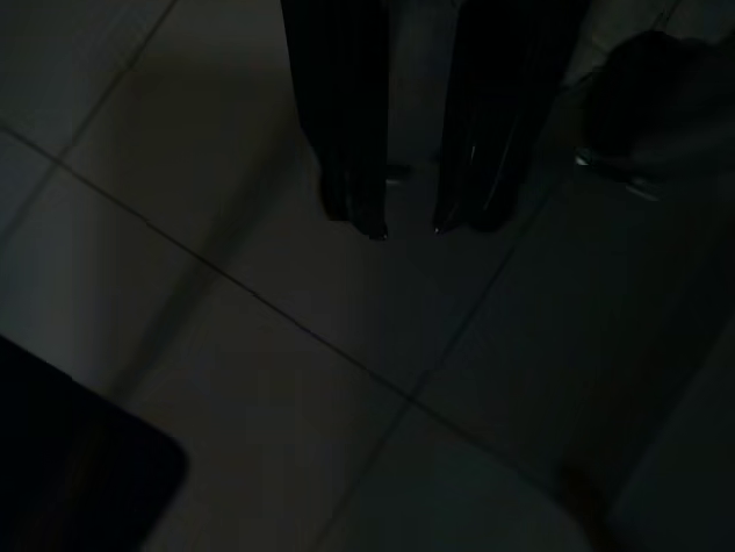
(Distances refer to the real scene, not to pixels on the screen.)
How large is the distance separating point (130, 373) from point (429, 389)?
0.414m

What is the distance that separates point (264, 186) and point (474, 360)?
15.03 inches

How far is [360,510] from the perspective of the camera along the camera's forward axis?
2.101ft

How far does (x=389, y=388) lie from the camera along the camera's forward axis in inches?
25.25

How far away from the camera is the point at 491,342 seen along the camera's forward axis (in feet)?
2.112

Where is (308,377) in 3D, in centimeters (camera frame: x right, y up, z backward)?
(-8.2, -14.1, -63.9)

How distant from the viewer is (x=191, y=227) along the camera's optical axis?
642 millimetres

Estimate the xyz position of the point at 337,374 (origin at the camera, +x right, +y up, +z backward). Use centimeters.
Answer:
(-4.2, -13.8, -64.0)

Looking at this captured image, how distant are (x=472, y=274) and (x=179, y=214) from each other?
416mm

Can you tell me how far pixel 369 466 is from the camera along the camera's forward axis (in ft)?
2.101

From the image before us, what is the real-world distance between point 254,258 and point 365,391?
240 millimetres

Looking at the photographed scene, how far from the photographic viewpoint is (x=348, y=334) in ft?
2.103

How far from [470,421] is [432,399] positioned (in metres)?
0.063

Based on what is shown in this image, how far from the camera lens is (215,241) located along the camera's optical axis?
64.2 centimetres

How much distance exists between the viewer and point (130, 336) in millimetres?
633

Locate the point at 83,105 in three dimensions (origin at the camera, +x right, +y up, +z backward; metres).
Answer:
(-0.398, 0.239, -0.645)

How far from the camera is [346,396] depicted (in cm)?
64.0

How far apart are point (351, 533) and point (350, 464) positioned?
0.101 metres
